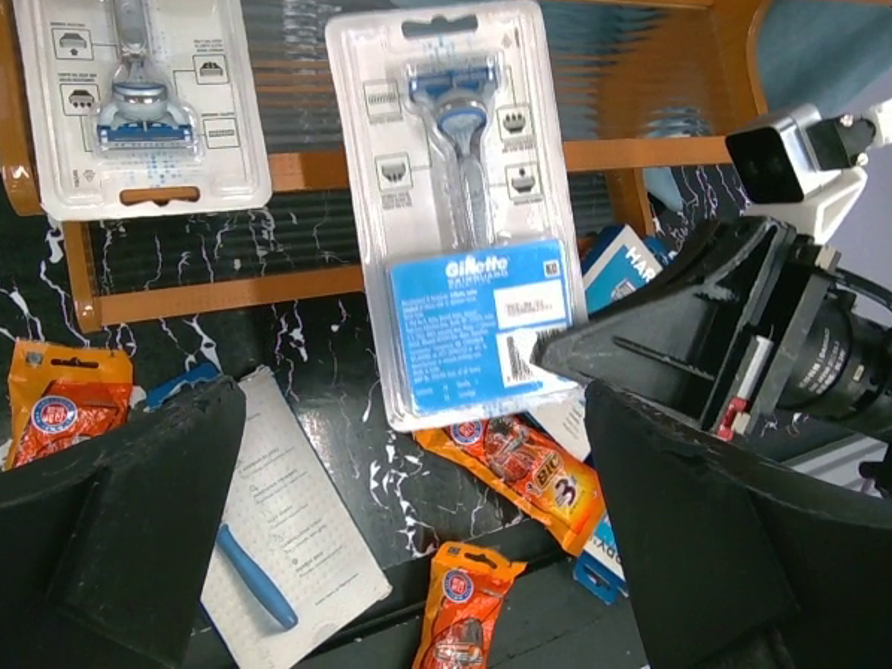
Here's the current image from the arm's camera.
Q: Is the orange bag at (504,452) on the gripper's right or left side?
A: right
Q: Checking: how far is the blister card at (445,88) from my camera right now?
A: 26.0 cm
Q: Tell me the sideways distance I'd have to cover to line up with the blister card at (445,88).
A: right by 0.9 cm
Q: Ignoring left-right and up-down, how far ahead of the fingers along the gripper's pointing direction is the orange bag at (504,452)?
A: 14.4 cm
